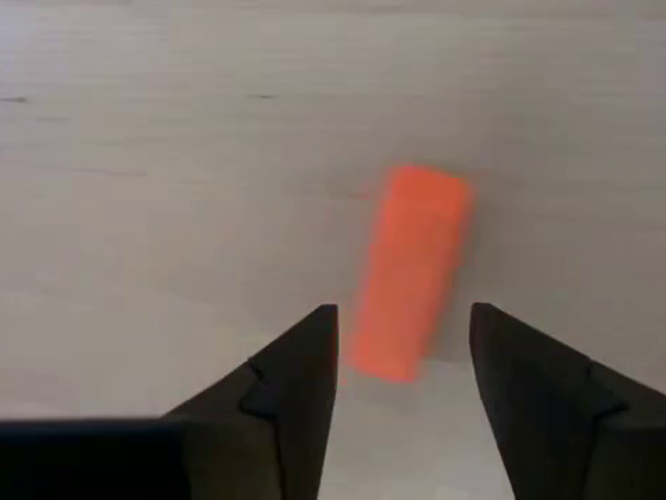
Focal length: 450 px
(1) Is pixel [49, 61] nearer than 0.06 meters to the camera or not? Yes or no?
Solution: no
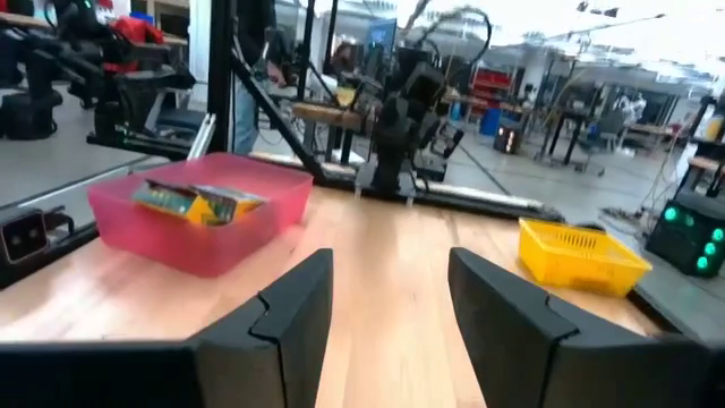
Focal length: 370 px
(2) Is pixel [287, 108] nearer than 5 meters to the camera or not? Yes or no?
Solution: yes
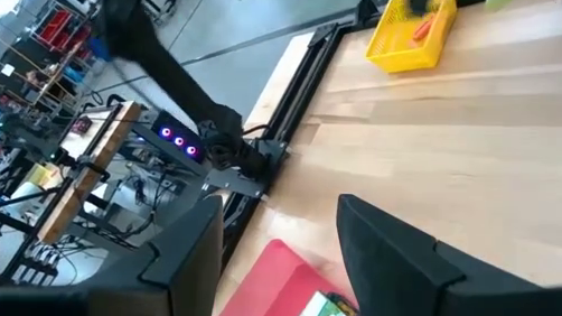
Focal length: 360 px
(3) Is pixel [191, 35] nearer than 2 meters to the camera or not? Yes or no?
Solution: no
